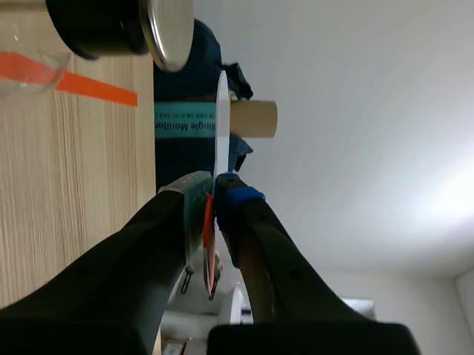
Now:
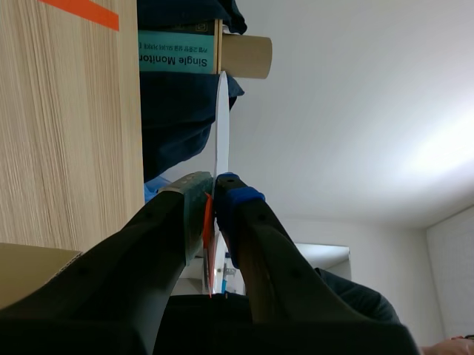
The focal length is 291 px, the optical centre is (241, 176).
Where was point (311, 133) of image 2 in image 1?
[322, 182]
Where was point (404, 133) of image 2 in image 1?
[416, 179]
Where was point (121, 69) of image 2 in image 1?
[138, 139]
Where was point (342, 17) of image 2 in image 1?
[343, 75]
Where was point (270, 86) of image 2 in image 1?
[279, 139]
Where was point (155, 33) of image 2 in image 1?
[170, 104]
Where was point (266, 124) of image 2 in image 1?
[278, 175]
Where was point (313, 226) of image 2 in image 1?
[332, 277]
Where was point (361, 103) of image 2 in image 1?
[370, 152]
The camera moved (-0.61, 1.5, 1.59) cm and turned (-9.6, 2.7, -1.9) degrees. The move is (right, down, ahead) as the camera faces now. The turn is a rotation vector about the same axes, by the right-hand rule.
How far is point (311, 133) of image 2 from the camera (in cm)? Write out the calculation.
Same point in image 1: (322, 182)
Lens distortion: small
Without the rotation = (322, 182) rotated by (9.6, -2.7, 1.9) degrees = (309, 136)
Parallax in y = 136 − 133 = 3 px, too small to triangulate
Depth by eye ≈ 145.1 cm
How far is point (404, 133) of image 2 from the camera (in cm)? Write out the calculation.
Same point in image 1: (416, 179)
Lens distortion: small
Without the rotation = (416, 179) rotated by (9.6, -2.7, 1.9) degrees = (400, 136)
Parallax in x = 400 − 404 = -4 px, too small to triangulate
Depth by eye ≈ 136.7 cm
